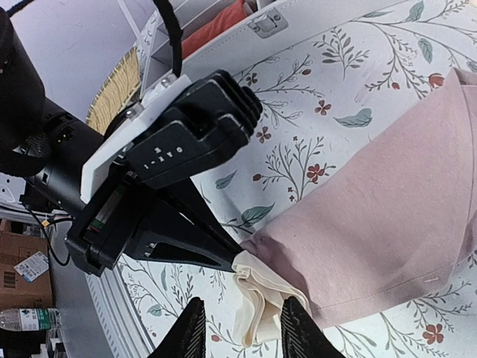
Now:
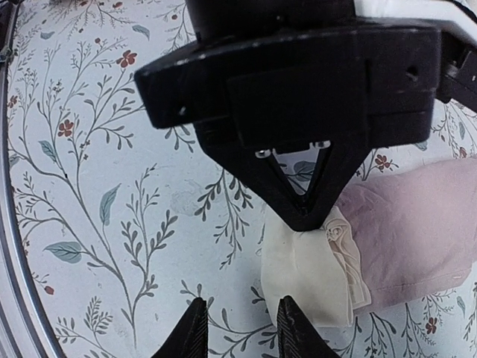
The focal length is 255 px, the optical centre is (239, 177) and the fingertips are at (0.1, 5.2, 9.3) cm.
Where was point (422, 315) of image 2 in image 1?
[412, 324]
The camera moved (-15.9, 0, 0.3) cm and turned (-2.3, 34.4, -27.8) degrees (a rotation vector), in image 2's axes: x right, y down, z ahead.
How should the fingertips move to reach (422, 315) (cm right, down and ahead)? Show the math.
In image 1: (412, 324)
Lens distortion: too large to triangulate
Depth by eye ~ 13.5 cm
Right of the camera ~ 13.5 cm
Down from the camera ~ 10.2 cm
Offset = (right, down, depth) - fingertips = (13.5, 10.2, 13.5) - (0.1, 5.2, 9.3) = (13.4, 5.0, 4.2) cm
Would closing now pinch that exact spot? no
